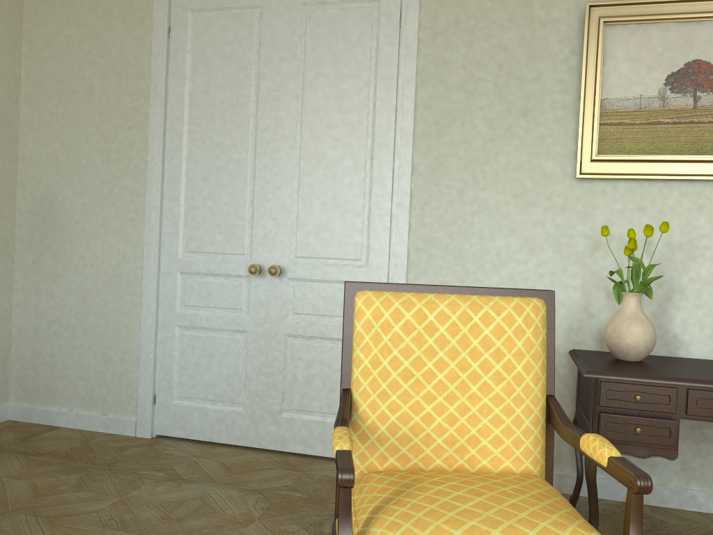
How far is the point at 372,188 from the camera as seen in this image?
11.3ft

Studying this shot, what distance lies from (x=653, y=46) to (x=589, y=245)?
1.02m

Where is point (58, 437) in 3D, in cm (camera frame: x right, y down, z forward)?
(-179, 102, 370)

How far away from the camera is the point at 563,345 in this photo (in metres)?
3.18

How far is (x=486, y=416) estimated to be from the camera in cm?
185

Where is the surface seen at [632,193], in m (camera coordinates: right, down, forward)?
(1.38, -0.37, 3.09)

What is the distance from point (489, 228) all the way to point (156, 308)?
6.67ft

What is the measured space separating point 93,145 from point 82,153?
96mm

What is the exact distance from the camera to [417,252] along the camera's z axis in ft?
11.0

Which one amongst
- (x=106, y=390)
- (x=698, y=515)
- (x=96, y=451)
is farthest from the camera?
(x=106, y=390)

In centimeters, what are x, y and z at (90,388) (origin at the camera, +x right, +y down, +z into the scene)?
(-167, 76, 388)

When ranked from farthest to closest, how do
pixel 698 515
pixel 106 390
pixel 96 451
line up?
pixel 106 390 > pixel 96 451 > pixel 698 515

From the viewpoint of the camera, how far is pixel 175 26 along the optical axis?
373 cm

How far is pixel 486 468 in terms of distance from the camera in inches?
72.3

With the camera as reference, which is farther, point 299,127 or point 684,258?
point 299,127

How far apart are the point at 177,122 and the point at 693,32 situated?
9.25 feet

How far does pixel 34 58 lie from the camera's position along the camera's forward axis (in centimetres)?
397

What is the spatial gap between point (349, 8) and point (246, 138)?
0.93 metres

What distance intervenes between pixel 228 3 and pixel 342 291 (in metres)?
1.83

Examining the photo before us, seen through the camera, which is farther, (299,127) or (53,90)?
(53,90)

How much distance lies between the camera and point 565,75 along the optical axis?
3168mm

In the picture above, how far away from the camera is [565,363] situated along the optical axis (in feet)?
10.4

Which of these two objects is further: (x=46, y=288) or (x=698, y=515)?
(x=46, y=288)
